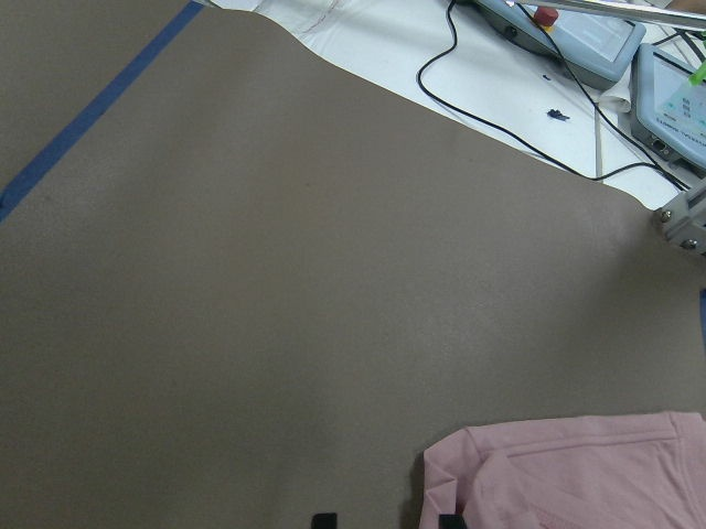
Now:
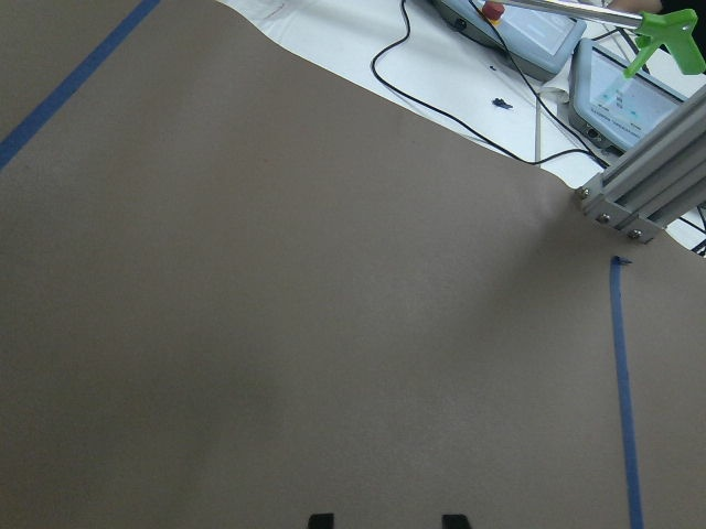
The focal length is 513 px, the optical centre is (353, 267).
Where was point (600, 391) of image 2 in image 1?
[698, 451]
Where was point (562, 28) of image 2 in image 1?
[619, 32]
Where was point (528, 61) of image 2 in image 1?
[586, 69]
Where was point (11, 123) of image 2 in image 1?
[33, 150]
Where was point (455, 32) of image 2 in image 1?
[504, 40]
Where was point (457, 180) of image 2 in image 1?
[520, 202]
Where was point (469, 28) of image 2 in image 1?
[520, 35]
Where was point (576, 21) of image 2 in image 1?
[634, 25]
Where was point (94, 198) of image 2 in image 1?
[120, 232]
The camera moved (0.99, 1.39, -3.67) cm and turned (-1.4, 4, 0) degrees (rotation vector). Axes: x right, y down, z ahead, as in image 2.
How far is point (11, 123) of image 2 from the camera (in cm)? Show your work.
Match in image 1: (33, 150)
Lens distortion: small
Without the rotation = (33, 150) rotated by (1.4, -4, 0) degrees = (-21, 131)
Parallax in x = -21 - 11 = -32 px
Pixels from centre = -21 - 353 = -374 px
Depth = (focal length * move right - pixels from centre * move ahead) / parallax = (513 * 0.99 - (-374) * (-3.67)) / (-32) = (507.87 - 1372.58) / (-32) = -864.71 / (-32) = 27.0 cm
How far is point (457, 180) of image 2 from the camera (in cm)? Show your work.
Match in image 1: (520, 202)
Lens distortion: small
Without the rotation = (520, 202) rotated by (1.4, -4, 0) degrees = (482, 191)
Parallax in x = 482 - 457 = 25 px
Pixels from centre = 482 - 353 = 129 px
Depth = (focal length * move right - pixels from centre * move ahead) / parallax = (513 * 0.99 - 129 * (-3.67)) / 25 = (507.87 - (-473.43)) / 25 = 981.3 / 25 = 39.3 cm
